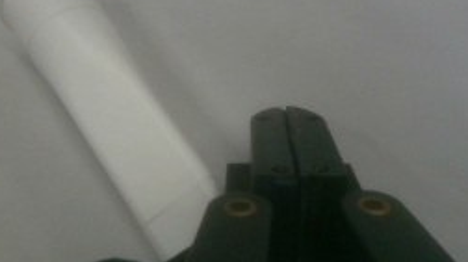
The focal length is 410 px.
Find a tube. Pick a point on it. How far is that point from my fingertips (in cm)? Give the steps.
Where the fingertips would meet: at (280, 136), depth ≈ 11.2 cm
Tube: at (106, 121), depth ≈ 10.6 cm
Ahead = object depth - fingertip depth = 10.6 - 11.2 = -0.6 cm
Right of the fingertips ≈ -4.6 cm
Down from the fingertips ≈ -0.4 cm
Total distance = sqrt(ahead^2 + right^2 + down^2) = sqrt((-0.6)^2 + (-4.6)^2 + (-0.4)^2) = 4.7 cm
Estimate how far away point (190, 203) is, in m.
0.082
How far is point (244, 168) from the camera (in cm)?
8.6
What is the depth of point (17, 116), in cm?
12.3
